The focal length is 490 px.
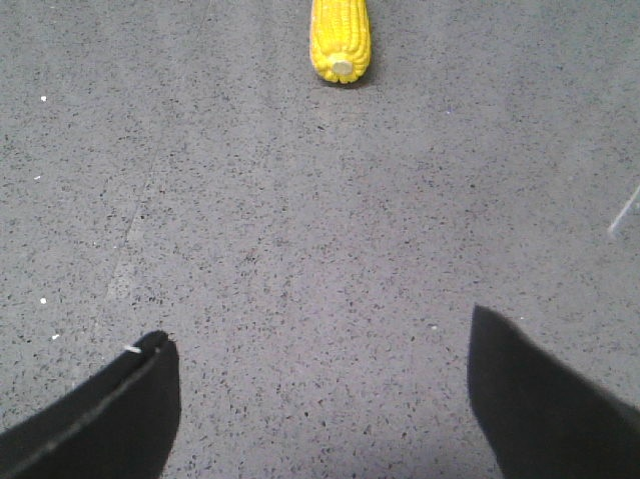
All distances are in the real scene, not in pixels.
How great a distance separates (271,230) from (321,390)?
113mm

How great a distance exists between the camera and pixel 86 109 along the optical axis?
0.402m

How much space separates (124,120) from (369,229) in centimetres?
21.8

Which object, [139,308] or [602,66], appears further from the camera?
[602,66]

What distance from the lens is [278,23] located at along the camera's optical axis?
18.96 inches

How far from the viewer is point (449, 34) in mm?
473

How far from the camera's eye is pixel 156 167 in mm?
367

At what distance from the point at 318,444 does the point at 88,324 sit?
0.495ft

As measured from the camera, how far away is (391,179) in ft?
1.189

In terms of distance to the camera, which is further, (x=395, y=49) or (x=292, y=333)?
(x=395, y=49)

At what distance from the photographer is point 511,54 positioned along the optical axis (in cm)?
45.5

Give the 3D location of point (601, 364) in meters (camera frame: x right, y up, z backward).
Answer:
(0.158, -0.070, -0.282)

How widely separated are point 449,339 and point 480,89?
23.9 cm

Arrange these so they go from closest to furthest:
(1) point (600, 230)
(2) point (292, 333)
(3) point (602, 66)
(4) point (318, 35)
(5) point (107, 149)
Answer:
(2) point (292, 333) < (1) point (600, 230) < (5) point (107, 149) < (4) point (318, 35) < (3) point (602, 66)

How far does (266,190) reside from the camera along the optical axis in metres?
0.355

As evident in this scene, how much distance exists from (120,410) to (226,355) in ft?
0.656

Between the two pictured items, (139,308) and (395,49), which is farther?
(395,49)

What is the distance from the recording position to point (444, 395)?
271 mm

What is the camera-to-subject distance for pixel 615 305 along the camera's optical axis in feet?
0.999

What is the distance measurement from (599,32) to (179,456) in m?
0.513

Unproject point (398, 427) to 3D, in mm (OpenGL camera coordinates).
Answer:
(41, -98, -261)

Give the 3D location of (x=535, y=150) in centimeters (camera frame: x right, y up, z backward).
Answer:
(16.6, 6.9, -38.2)

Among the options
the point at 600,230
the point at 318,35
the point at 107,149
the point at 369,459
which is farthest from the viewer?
the point at 318,35
